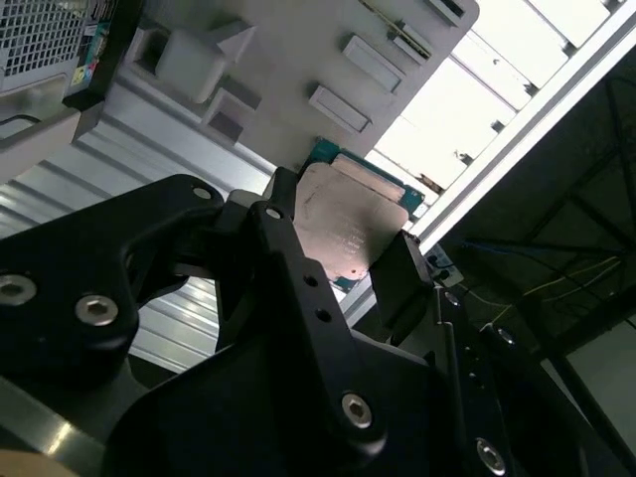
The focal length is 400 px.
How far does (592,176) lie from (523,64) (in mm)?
1150

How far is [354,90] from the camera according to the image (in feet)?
1.113

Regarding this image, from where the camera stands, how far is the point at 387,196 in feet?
0.474

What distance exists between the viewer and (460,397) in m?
0.078

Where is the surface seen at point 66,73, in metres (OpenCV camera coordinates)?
(-0.183, -0.119, 0.284)

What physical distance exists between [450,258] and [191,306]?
1122mm

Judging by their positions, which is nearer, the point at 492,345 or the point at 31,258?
the point at 31,258

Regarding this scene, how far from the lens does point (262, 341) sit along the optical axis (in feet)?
0.259

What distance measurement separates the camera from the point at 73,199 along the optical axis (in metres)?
0.409

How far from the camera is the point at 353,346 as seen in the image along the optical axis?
0.076m

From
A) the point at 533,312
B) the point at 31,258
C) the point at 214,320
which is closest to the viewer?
the point at 31,258

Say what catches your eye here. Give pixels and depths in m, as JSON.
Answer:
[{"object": "cpu", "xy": [350, 213], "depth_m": 0.148}]

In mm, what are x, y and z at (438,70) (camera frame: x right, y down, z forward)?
(106, -143, 339)

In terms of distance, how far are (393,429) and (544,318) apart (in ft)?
5.811

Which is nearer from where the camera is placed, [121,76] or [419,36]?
[419,36]

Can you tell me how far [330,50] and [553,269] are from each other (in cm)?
139.9

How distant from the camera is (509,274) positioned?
1.445m

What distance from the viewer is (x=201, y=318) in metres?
0.500
